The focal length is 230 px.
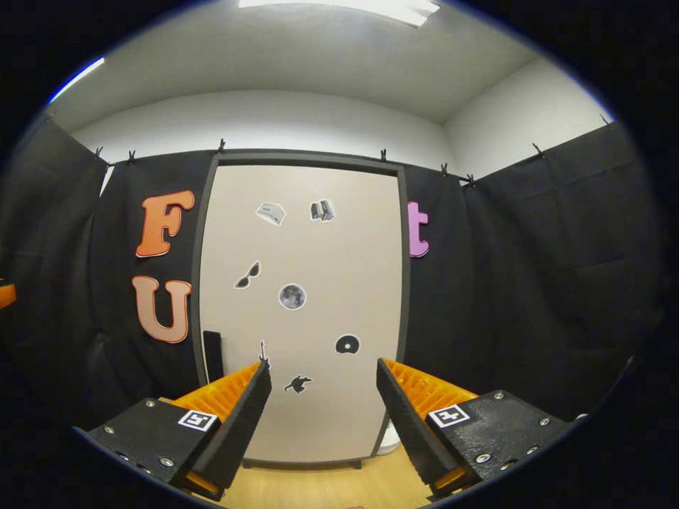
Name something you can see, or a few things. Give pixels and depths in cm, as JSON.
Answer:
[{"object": "black vertical handle", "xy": [212, 355], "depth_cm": 29.0}, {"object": "cabinet", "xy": [300, 283], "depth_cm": 36.7}]

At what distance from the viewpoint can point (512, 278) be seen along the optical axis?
0.835 metres

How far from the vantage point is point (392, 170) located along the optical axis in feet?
1.423

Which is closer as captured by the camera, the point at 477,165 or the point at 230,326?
the point at 230,326

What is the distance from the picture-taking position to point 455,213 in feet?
3.674

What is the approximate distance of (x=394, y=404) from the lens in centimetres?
9.7

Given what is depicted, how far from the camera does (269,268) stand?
14.23 inches

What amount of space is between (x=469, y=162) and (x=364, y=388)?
2.173m

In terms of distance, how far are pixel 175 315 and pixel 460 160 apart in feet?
8.282

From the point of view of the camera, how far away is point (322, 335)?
361 millimetres

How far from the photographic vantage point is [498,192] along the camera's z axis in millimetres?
912

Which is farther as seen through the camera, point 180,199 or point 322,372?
point 180,199

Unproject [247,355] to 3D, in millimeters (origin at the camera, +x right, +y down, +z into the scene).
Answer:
(-155, 198, 331)

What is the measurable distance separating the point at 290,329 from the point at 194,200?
820 mm

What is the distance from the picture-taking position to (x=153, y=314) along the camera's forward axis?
26.75 inches

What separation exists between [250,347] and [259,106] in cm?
194.2

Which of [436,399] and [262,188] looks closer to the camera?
[436,399]

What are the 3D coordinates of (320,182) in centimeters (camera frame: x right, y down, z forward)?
(-3.3, -15.2, 40.2)
